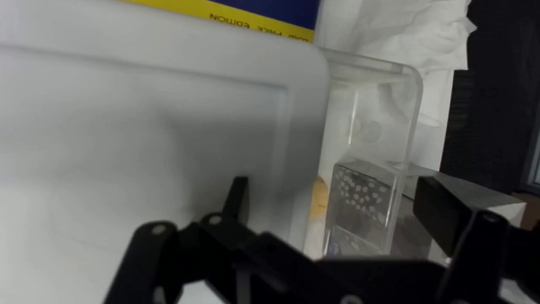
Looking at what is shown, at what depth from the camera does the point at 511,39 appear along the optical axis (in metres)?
1.52

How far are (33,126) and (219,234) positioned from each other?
0.08m

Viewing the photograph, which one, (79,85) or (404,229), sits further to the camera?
(404,229)

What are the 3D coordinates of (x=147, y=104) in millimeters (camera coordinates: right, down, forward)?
(-53, -21, 130)

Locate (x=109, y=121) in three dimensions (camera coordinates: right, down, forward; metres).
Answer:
(-0.067, -0.013, 0.127)

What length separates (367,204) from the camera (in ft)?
0.93

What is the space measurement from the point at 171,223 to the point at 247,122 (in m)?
0.06

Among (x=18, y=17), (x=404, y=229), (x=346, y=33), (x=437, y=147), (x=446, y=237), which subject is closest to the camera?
(x=18, y=17)

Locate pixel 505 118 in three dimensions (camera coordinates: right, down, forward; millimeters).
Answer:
(1243, -189, 1657)

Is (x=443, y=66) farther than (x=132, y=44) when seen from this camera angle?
Yes

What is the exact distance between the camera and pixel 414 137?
37.0 cm

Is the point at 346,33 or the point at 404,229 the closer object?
the point at 404,229

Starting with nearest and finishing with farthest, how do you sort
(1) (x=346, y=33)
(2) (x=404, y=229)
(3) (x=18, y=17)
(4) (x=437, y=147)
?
1. (3) (x=18, y=17)
2. (2) (x=404, y=229)
3. (1) (x=346, y=33)
4. (4) (x=437, y=147)

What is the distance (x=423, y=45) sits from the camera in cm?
25.8

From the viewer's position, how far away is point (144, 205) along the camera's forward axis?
139 mm

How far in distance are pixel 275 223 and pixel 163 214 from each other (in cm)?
5.7

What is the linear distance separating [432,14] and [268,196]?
0.712ft

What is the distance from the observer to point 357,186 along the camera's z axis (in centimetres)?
30.0

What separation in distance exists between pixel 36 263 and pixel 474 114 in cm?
180.9

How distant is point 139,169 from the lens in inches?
5.33

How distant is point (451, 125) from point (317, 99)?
1.58 m

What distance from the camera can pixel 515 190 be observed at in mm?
1877

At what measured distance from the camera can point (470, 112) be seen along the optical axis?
152.4 cm
